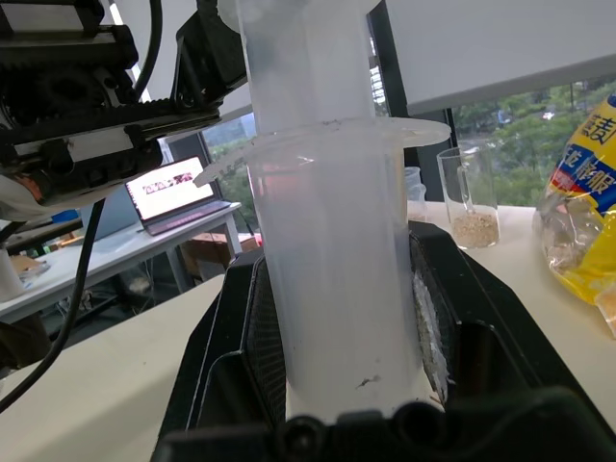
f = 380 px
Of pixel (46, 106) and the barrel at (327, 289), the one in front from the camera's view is the barrel at (327, 289).
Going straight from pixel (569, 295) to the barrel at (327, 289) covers 36.8 cm.
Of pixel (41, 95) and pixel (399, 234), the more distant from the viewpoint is pixel (41, 95).
